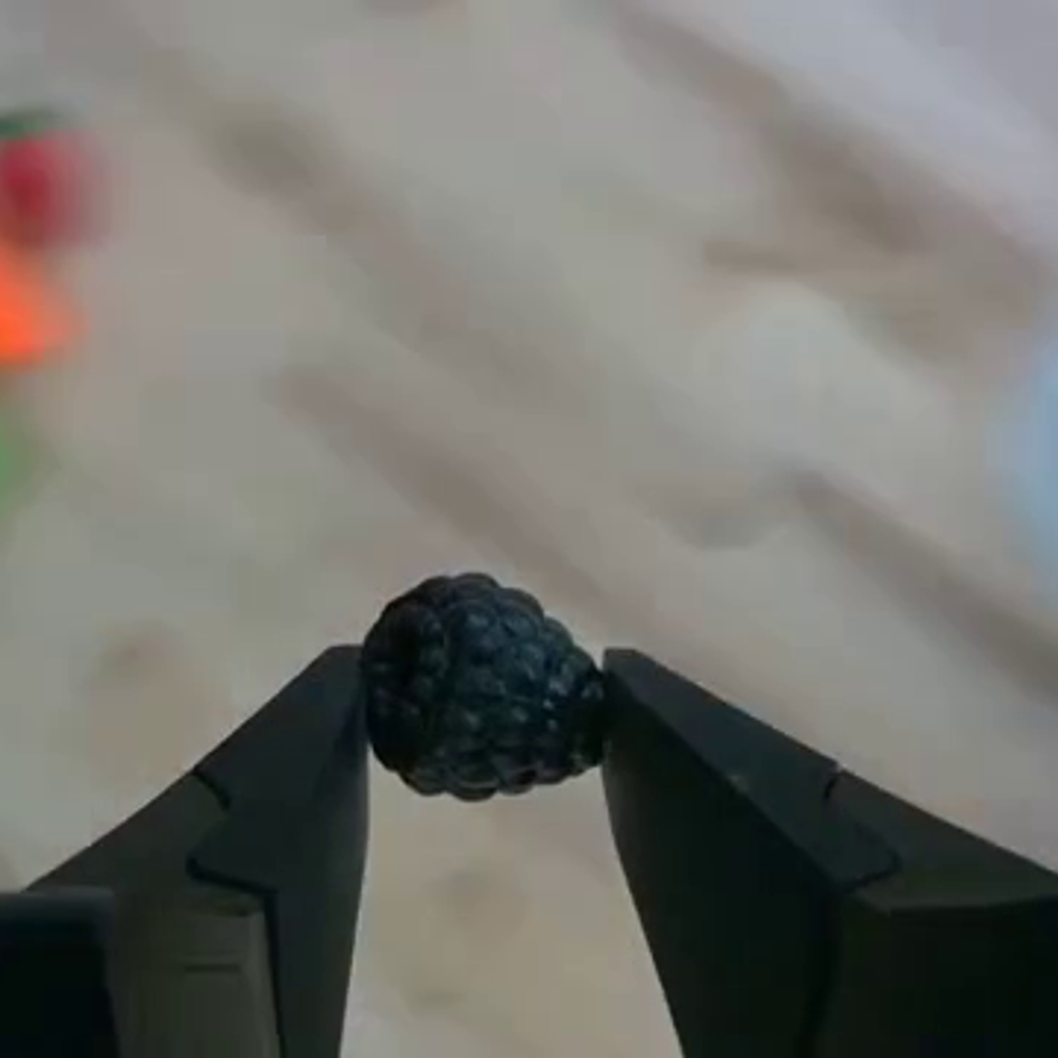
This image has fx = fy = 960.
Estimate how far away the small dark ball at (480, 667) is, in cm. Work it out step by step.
Actual size ~ 2.4 cm
Edges: (468, 573), (496, 792)
Size in pixels = sqrt((496 - 468)**2 + (792 - 573)**2) = 221 px
Depth = focal length * actual size / size in pixels = 960 * 2.4 / 221 = 10.4 cm
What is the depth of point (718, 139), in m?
0.32
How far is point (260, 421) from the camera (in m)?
0.32
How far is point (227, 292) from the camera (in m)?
0.32
